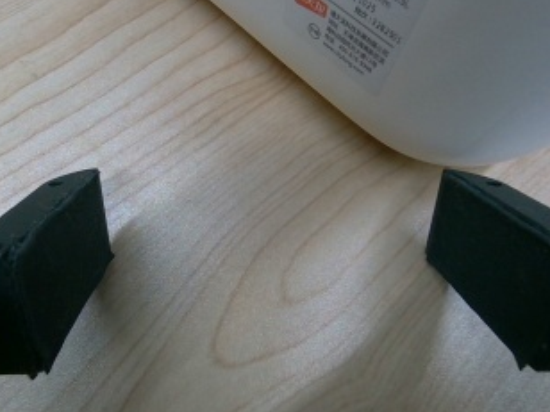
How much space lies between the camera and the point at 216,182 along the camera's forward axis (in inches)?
4.63

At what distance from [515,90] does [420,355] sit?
69mm

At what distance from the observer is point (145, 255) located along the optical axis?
0.354ft

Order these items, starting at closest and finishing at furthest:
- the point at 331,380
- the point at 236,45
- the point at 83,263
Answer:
the point at 83,263 → the point at 331,380 → the point at 236,45

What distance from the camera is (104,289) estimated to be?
103mm

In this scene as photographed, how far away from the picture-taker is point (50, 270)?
0.221 ft

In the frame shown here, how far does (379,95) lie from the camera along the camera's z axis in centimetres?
9.8

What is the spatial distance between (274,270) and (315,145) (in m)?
0.043

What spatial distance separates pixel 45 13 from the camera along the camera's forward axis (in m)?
0.132

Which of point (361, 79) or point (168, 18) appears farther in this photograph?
point (168, 18)

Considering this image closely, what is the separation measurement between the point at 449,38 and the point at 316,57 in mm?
36

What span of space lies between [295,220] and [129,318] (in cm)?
5.4

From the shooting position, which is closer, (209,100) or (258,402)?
(258,402)

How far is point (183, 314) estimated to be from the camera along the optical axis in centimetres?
10.4

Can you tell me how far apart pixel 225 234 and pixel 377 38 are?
0.210ft

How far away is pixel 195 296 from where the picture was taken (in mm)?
106

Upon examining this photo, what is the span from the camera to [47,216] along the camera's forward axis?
6.8 centimetres

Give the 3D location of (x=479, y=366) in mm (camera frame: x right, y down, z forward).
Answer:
(54, 43, 108)

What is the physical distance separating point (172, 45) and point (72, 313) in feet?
0.319

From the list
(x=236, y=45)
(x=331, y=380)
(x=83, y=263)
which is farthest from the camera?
(x=236, y=45)

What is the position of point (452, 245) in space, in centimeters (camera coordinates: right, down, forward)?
(4.1, 0.9, 9.4)

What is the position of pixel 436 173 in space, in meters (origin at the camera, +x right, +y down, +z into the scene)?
(0.051, -0.010, 0.128)
